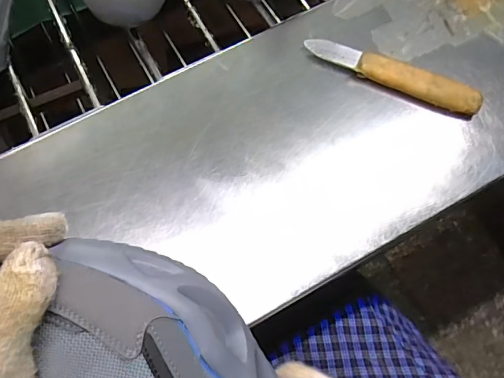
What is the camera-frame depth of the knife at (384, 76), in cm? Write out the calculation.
Opposite edges: (303, 42), (481, 106)
Real size across the view ≈ 17.6 cm
Apparent size = √((481 − 303)² + (106 − 42)²) = 189 px
Focal length ≈ 440 px
Depth = focal length × real size ÷ apparent size = 440 × 17.6 ÷ 189 = 41.0 cm
